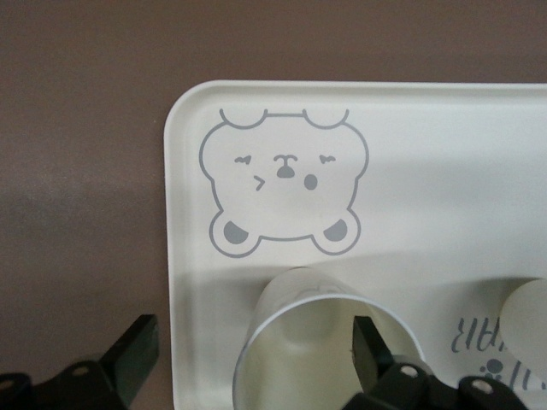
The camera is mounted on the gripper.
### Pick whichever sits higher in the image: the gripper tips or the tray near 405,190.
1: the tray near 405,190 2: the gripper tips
1

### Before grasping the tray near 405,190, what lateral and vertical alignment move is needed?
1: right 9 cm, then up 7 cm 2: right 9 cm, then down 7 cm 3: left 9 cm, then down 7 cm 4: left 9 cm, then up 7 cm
1

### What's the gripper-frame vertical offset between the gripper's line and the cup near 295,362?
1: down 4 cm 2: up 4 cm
1

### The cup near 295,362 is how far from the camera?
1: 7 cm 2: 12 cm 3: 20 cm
3

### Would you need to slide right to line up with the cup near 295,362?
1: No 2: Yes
2

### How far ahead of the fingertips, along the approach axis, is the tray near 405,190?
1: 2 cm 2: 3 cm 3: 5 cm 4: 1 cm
3

